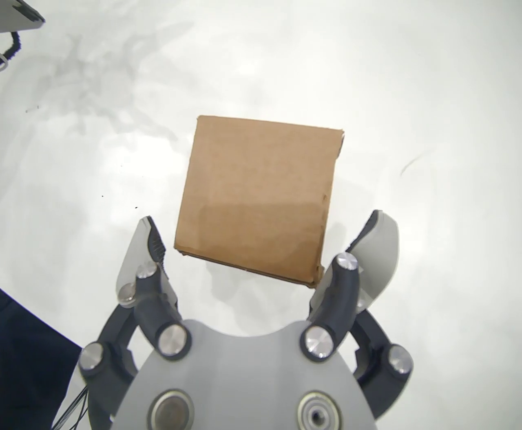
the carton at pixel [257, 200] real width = 7.6 centimetres.
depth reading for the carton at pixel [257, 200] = 10.1 centimetres.
